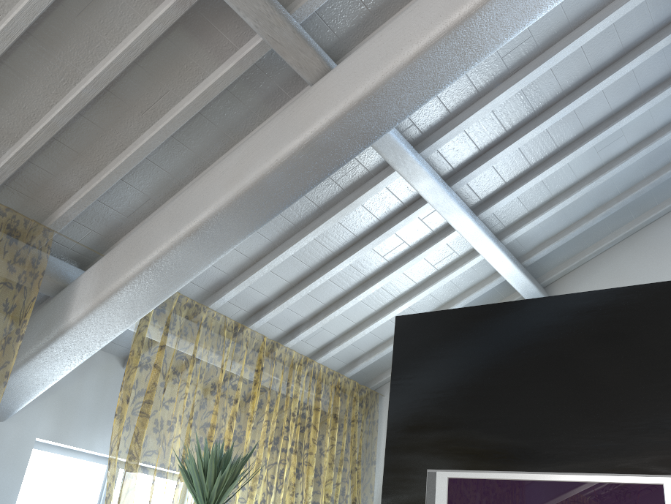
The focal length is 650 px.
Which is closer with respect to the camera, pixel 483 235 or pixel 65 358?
pixel 65 358

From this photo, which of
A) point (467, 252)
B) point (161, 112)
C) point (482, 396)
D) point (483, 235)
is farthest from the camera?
point (467, 252)

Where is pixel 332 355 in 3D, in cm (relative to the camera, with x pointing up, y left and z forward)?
(-87, 3, 549)

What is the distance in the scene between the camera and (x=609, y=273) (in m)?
5.31

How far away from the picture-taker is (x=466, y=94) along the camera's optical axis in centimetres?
385

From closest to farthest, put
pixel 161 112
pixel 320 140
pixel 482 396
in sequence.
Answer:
pixel 320 140 → pixel 161 112 → pixel 482 396

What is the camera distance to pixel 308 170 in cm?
319

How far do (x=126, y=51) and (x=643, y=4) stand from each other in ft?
9.40

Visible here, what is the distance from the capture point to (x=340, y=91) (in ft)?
9.90

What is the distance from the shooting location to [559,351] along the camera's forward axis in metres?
3.56

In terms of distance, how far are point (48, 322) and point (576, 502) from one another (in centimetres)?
296

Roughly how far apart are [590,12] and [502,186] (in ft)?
4.25

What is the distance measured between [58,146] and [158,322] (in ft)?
22.4

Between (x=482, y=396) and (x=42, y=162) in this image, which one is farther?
(x=482, y=396)

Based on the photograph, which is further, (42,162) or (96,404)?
(96,404)

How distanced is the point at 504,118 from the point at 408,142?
2.23 ft

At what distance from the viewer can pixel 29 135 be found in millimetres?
3236

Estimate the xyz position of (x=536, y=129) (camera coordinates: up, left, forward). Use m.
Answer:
(0.78, -1.28, 4.13)

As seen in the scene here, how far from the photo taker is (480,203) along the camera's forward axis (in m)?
4.63

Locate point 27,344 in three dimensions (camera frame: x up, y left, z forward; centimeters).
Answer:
(-53, 177, 372)

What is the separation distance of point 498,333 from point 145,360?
7.54 metres

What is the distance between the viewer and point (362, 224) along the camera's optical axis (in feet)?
14.7

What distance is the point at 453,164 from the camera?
4.26m
